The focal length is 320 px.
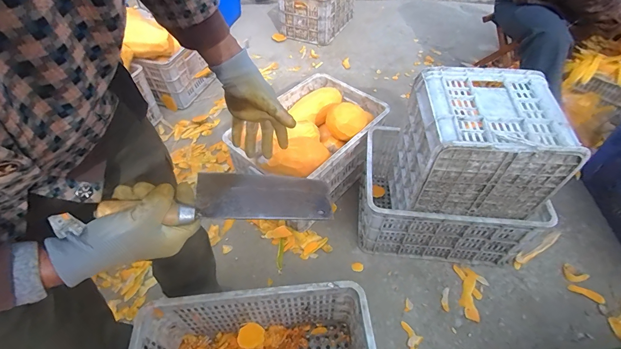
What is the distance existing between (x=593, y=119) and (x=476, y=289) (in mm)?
917

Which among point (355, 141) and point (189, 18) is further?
point (355, 141)

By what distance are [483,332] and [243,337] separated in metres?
0.664

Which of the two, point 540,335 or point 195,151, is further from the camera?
point 195,151

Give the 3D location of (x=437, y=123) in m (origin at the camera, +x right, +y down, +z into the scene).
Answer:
(0.295, -0.118, 0.752)

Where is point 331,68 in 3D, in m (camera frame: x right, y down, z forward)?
(0.114, -0.588, 1.788)

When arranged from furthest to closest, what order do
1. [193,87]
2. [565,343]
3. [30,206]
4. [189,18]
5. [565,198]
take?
[193,87]
[565,198]
[565,343]
[189,18]
[30,206]

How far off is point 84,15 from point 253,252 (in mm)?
943

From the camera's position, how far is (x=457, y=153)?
713 millimetres

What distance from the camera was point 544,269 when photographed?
40.01 inches

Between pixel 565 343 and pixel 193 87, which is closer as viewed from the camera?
pixel 565 343

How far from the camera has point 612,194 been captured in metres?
1.092

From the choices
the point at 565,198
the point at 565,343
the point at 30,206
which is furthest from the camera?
the point at 565,198

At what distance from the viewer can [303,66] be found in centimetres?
181.2

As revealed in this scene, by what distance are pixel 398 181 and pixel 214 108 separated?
0.951 metres

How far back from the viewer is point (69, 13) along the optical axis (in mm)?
186

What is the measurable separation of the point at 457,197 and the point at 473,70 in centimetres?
33.7

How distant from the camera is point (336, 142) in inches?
44.18

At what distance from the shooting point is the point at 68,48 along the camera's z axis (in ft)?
0.632

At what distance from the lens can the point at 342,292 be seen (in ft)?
2.475

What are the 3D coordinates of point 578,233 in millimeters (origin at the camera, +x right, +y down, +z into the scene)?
(925, 202, 1117)

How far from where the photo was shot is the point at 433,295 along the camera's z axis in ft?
3.212

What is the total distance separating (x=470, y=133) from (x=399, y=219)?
0.978 feet
